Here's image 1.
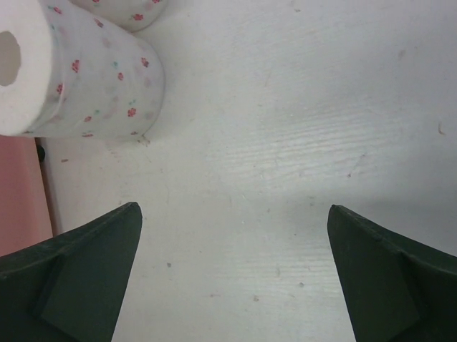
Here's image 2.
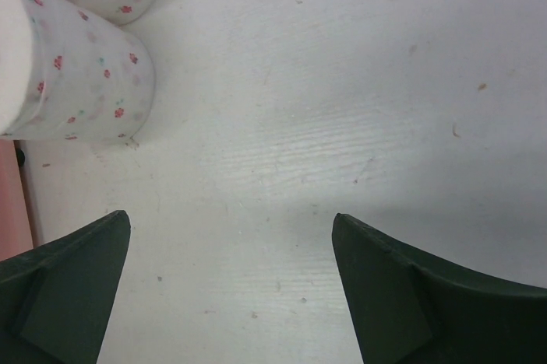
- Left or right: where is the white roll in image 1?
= left
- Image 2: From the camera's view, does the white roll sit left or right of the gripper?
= left
